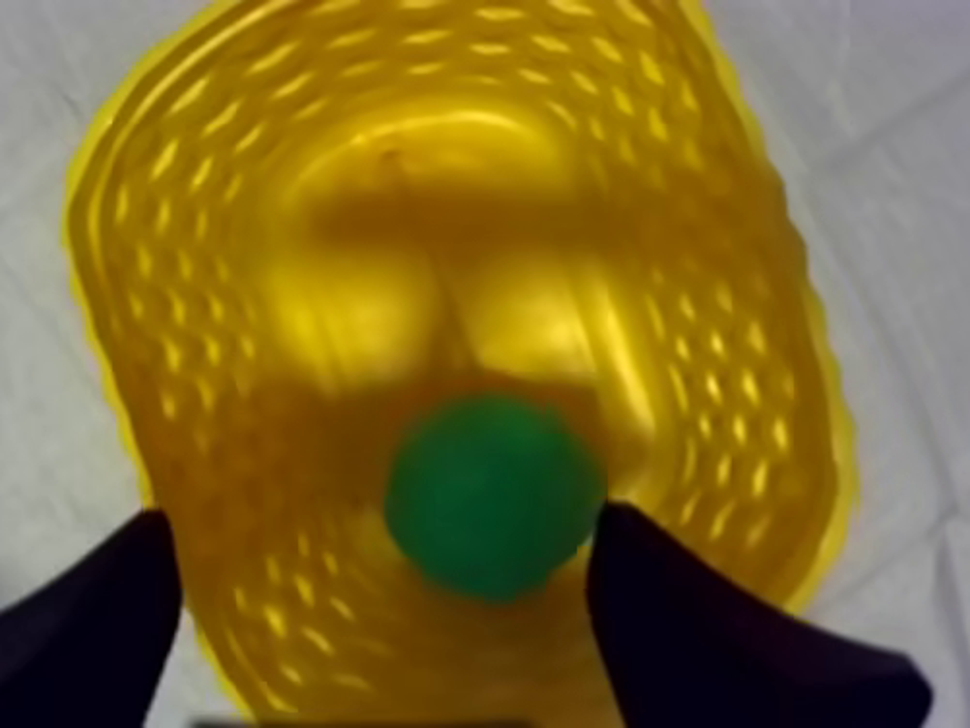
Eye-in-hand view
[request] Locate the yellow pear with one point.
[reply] I can't see the yellow pear here.
[request] i need the depth for the basket at [225, 252]
[reply] The camera is separated from the basket at [225, 252] by 26.1 cm.
